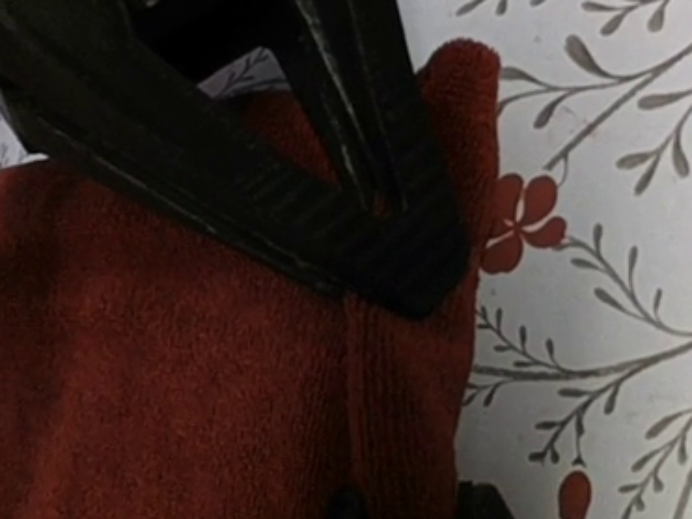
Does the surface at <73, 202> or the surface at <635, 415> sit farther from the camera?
the surface at <73, 202>
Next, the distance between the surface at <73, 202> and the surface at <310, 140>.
3.1 in
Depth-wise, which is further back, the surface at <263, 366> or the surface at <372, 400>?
the surface at <263, 366>
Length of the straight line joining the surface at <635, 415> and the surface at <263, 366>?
2.7 in
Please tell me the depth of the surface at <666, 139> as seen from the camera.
3.9 in
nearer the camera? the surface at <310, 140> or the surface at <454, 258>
the surface at <454, 258>
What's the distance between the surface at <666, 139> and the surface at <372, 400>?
2.6 in
